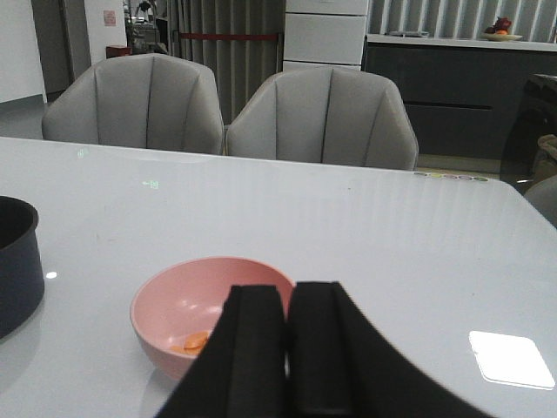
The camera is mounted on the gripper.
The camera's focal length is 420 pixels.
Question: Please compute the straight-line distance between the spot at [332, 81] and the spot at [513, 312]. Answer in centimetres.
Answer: 84.5 centimetres.

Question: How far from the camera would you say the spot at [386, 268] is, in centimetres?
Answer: 52.3 centimetres.

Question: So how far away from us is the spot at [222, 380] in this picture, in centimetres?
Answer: 7.4 centimetres.

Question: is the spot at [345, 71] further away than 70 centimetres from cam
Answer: Yes.

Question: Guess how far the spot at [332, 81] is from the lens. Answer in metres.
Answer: 1.169 metres.

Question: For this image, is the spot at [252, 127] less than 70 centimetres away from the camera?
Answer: No.

